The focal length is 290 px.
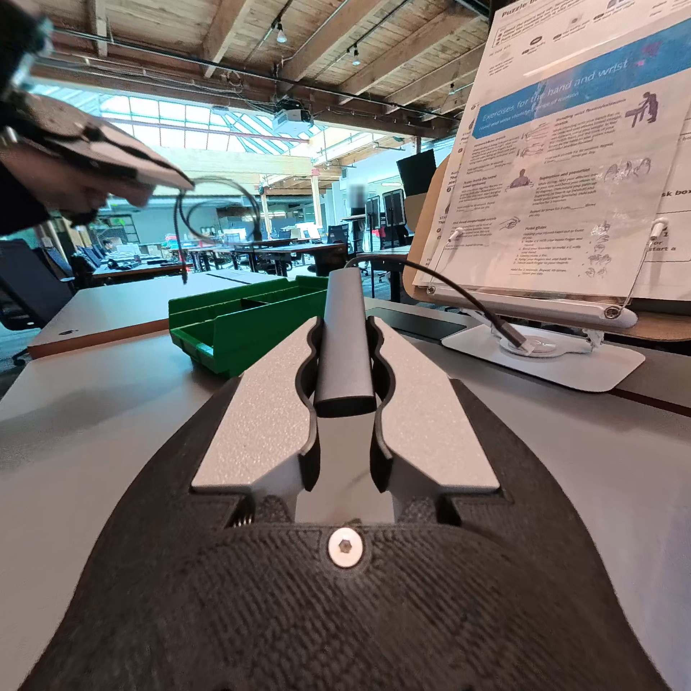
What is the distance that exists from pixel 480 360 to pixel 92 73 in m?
5.78

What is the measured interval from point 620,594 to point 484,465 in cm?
17.7

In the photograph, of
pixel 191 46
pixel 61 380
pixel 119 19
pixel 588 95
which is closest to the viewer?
pixel 588 95

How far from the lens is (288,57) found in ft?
14.72

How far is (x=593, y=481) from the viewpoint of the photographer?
220mm

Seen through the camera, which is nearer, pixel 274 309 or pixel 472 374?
pixel 472 374

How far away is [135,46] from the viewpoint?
3.40 meters

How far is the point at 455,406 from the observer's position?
0.272 feet

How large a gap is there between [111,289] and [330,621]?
1762 mm

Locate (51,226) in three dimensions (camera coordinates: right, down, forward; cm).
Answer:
(-393.6, -159.1, 387.9)

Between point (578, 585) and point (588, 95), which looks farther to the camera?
point (588, 95)

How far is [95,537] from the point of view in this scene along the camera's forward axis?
0.21m

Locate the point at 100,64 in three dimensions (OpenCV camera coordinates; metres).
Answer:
(-3.073, -3.520, 3.637)

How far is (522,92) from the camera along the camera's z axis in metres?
0.38

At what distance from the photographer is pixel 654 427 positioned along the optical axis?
0.27m

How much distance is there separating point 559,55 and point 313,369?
521 millimetres

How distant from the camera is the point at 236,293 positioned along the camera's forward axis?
58.9cm

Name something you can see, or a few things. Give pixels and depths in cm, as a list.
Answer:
- white document stand [560,358]: 40.0 cm
